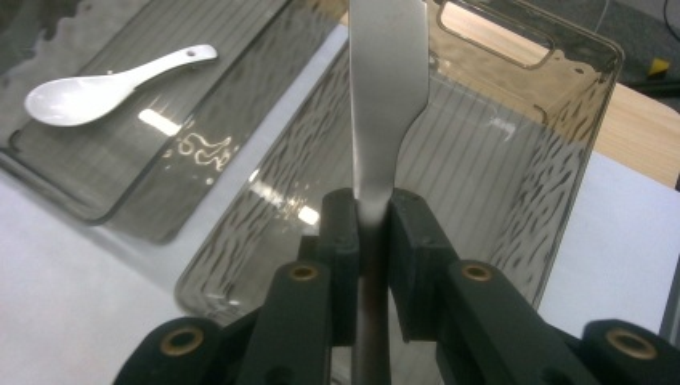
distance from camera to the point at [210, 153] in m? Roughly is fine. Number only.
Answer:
0.22
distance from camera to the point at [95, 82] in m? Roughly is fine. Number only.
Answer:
0.26
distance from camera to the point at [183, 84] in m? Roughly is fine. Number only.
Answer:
0.28
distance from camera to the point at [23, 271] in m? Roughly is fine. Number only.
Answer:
0.23
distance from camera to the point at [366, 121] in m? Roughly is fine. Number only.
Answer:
0.08
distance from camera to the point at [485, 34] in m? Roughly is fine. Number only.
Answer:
0.26
